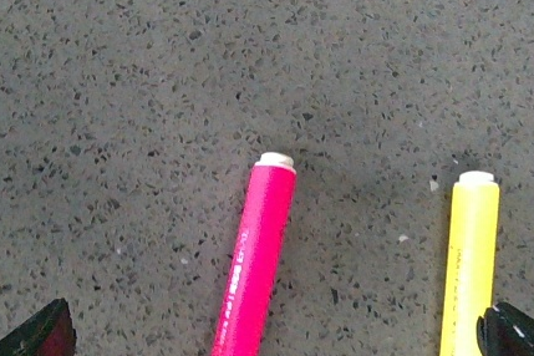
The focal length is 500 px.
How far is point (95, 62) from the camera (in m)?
0.178
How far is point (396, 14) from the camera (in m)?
0.186
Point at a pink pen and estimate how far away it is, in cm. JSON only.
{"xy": [250, 304], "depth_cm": 16.2}
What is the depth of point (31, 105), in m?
0.175
